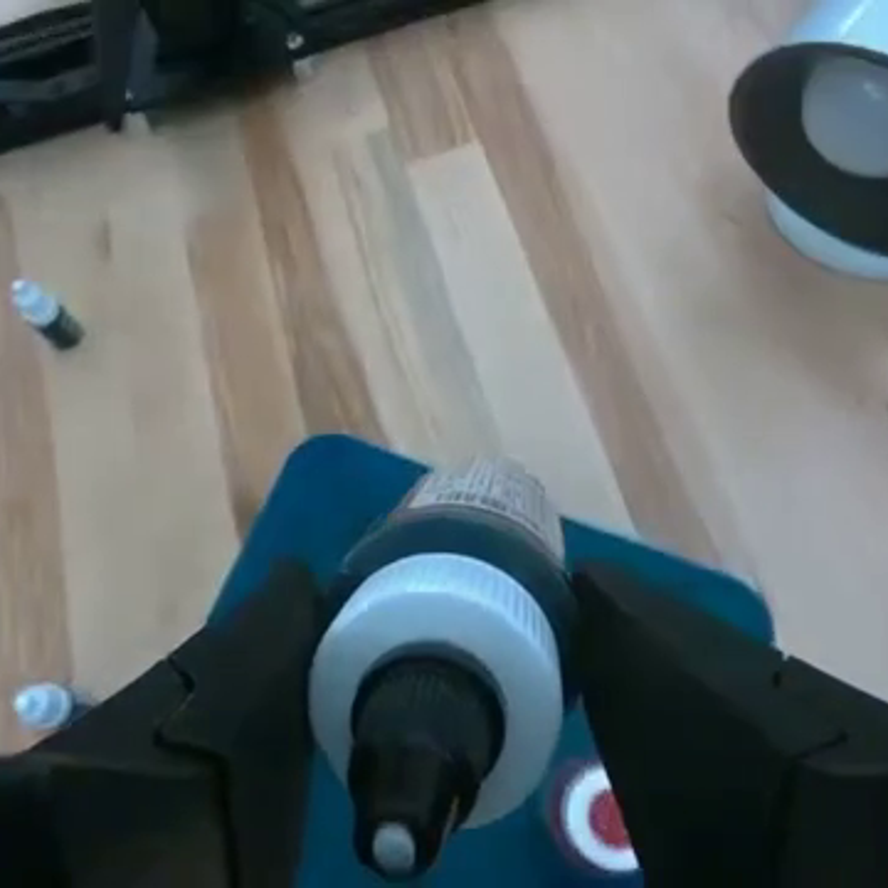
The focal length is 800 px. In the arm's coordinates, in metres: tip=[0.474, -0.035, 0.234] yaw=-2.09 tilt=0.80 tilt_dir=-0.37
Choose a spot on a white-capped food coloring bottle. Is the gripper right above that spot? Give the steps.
White-capped food coloring bottle: pixel (442, 647)
Spot straight below the gripper: (448, 585)
Gap right in the picture: about 0.000 m
Gap up in the picture: about -0.013 m
Picture right, in the arm's axes = (cos(yaw), sin(yaw)) = (cos(-2.09), sin(-2.09)) = (-0.496, -0.868)
Picture up, in the arm's axes = (-sin(yaw), cos(yaw)) = (0.868, -0.496)
Move = gap right * picture right + gap up * picture up = 0.000 * (-0.496, -0.868) + (-0.013) * (0.868, -0.496) = (-0.011, 0.006) m
New position = tip + move = (0.474, -0.035) + (-0.011, 0.006) = (0.463, -0.029) m
Length of the move = sqrt((-0.011)^2 + 0.006^2) = 0.013 m
Lined up (within 0.02 m)? 0.013 < 0.02, so yes
